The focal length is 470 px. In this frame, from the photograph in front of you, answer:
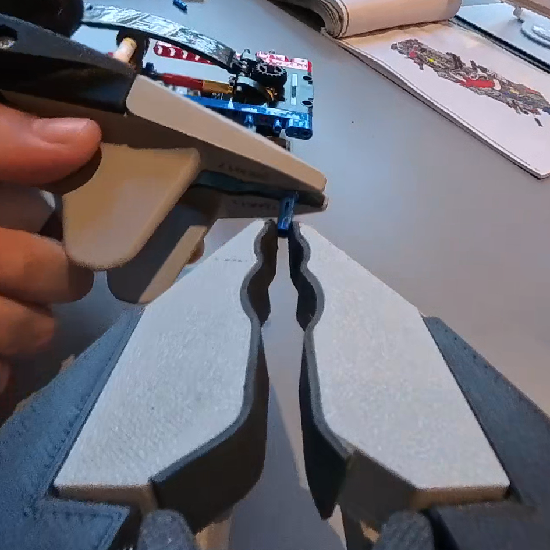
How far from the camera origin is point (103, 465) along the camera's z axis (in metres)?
0.07

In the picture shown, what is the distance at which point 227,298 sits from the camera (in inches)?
3.98

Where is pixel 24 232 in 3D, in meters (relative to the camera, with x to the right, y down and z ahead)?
(-0.078, -0.013, 0.147)

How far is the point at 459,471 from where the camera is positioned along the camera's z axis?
0.07 m

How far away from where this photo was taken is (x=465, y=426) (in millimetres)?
73

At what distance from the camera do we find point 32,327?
156 millimetres

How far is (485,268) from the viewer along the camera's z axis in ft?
0.90

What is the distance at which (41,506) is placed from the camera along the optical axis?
62 mm

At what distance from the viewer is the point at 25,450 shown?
0.228 ft

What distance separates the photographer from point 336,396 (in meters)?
0.08
